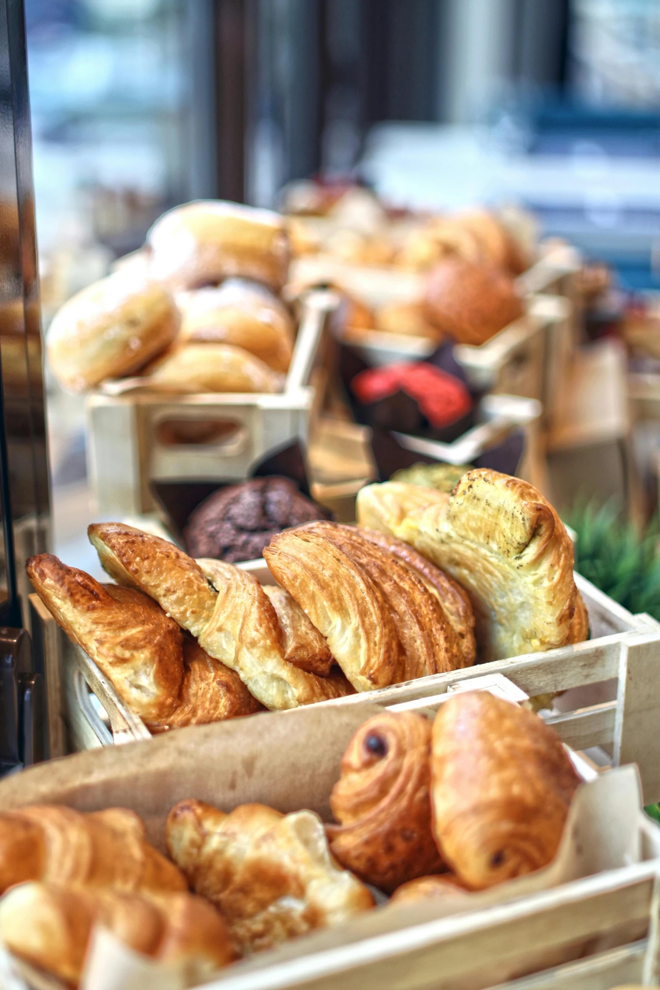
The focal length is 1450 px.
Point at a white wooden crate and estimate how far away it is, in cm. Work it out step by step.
Pixel: (221, 458)
Opposite edges: (92, 480), (321, 367)
Size in pixels = sqrt((321 - 92)**2 + (480 - 367)**2) = 255 px
Physical size ~ 19.8 cm
Depth = focal length * physical size / size in pixels = 1450 * 19.8 / 255 = 112.6 cm
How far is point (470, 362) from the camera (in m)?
1.388
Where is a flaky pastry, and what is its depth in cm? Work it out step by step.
Pixel: (497, 559)
Opposite edges: (384, 484), (584, 638)
Size in pixels = sqrt((584 - 384)**2 + (638 - 484)**2) = 252 px
Physical size ~ 13.8 cm
Depth = focal length * physical size / size in pixels = 1450 * 13.8 / 252 = 79.4 cm
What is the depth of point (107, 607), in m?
0.772
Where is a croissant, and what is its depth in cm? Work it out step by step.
Pixel: (140, 651)
Opposite edges: (28, 561), (228, 718)
Size in pixels = sqrt((228 - 28)**2 + (718 - 561)**2) = 254 px
Physical size ~ 13.5 cm
Depth = focal length * physical size / size in pixels = 1450 * 13.5 / 254 = 77.1 cm
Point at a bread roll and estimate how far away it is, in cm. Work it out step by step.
Pixel: (497, 788)
Opposite edges: (485, 691), (507, 879)
Size in pixels = sqrt((507 - 485)**2 + (879 - 691)**2) = 189 px
Physical size ~ 8.6 cm
Depth = focal length * physical size / size in pixels = 1450 * 8.6 / 189 = 66.0 cm
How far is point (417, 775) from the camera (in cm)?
68.3
